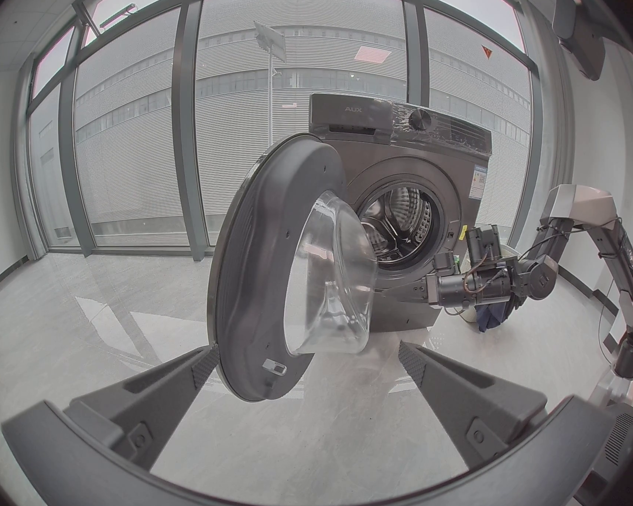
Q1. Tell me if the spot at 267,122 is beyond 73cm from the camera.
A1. yes

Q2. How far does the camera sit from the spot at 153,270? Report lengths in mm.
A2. 1095mm

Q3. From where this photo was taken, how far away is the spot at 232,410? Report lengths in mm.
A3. 459mm

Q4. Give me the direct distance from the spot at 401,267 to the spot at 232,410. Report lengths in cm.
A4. 73.3cm

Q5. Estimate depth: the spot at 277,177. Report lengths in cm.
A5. 17.9cm

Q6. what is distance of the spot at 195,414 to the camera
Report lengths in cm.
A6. 41.7cm

